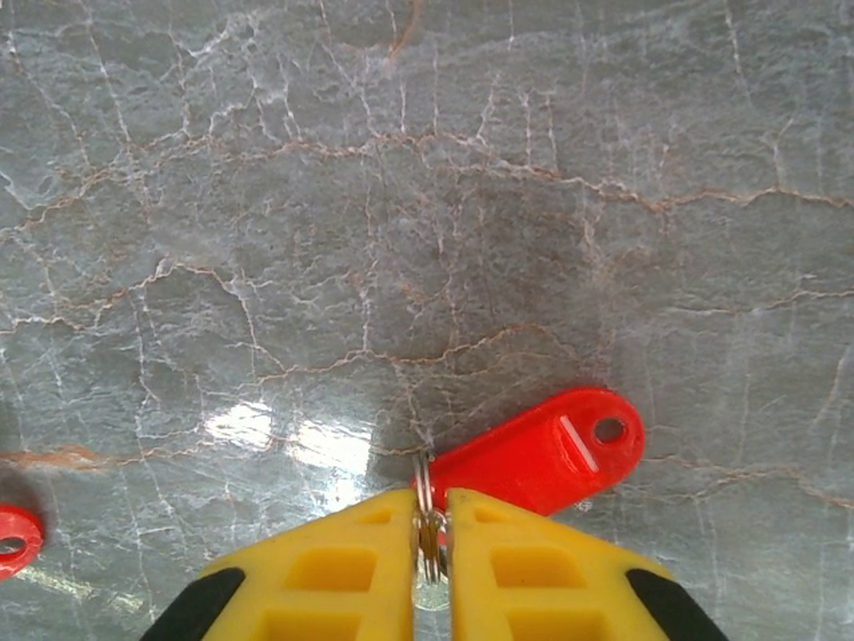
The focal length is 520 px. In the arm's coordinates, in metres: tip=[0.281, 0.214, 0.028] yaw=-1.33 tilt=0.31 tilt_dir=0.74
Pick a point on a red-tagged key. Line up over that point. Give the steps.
Red-tagged key: pixel (577, 444)
Going straight down, the gripper lands at: (442, 483)
Gap right in the picture ≈ 0.025 m
Gap up in the picture ≈ 0.010 m
Picture right, in the arm's axes = (cos(yaw), sin(yaw)) = (cos(-1.33), sin(-1.33)) = (0.238, -0.971)
Picture up, in the arm's axes = (-sin(yaw), cos(yaw)) = (0.971, 0.238)
Move = gap right × picture right + gap up × picture up = 0.025 × (0.238, -0.971) + 0.010 × (0.971, 0.238) = (0.016, -0.022) m
New position = tip + move = (0.281, 0.214) + (0.016, -0.022) = (0.297, 0.192) m
Distance to move = √(0.016² + (-0.022)²) = 0.027 m
Lined up already (within 0.02 m)? 0.027 ≥ 0.02, so no
